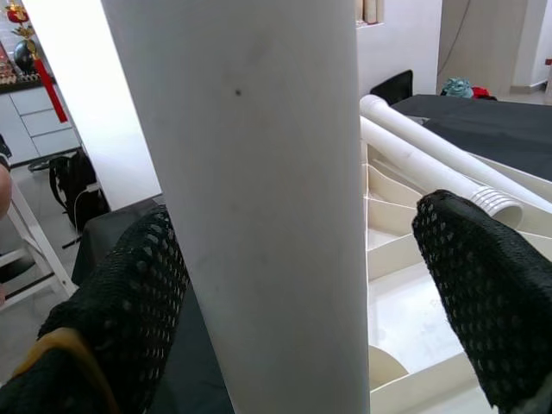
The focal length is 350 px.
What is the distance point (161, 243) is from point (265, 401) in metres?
0.046

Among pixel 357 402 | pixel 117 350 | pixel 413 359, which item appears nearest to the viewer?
pixel 117 350

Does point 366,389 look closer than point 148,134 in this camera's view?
No

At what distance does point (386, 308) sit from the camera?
28.5cm

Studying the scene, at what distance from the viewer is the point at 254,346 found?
76mm

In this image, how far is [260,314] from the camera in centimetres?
7.1

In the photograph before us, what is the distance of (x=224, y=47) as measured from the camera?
0.055 metres

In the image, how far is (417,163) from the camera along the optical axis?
0.432 metres

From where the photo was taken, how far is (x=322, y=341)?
0.242 ft

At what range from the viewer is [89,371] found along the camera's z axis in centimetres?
5.4

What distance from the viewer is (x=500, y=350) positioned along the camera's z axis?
63 millimetres

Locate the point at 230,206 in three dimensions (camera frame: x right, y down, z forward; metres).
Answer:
(-0.008, 0.000, 0.062)

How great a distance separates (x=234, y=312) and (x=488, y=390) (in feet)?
0.172

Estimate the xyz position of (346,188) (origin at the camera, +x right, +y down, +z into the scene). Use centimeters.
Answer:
(1.3, -0.3, 6.5)

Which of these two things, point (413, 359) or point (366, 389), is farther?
point (413, 359)

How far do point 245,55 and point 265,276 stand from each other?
0.128 ft

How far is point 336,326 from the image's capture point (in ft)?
0.245

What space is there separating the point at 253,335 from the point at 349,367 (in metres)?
0.026

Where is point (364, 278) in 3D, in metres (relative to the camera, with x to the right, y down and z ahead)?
(0.020, 0.017, 0.080)

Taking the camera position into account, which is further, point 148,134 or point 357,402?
point 357,402

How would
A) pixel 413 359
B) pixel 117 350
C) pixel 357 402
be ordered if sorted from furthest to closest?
1. pixel 413 359
2. pixel 357 402
3. pixel 117 350

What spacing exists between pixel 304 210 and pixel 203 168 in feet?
0.063
